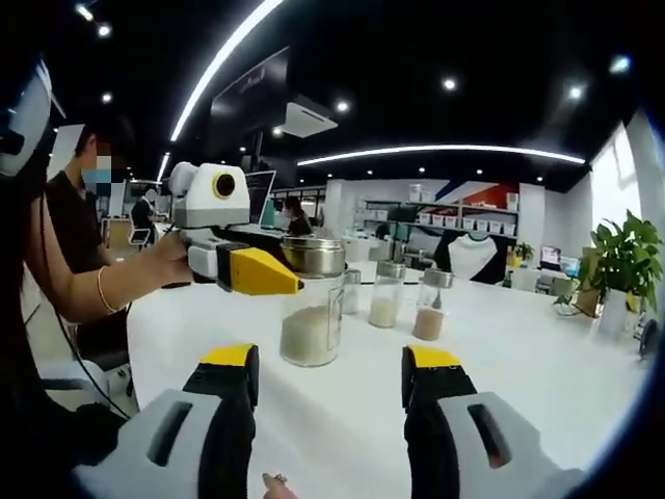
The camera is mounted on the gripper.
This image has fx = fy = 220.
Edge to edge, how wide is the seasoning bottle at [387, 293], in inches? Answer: The seasoning bottle at [387, 293]: about 2 inches.
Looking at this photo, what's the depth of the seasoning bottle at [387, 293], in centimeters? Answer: Approximately 38 centimeters.
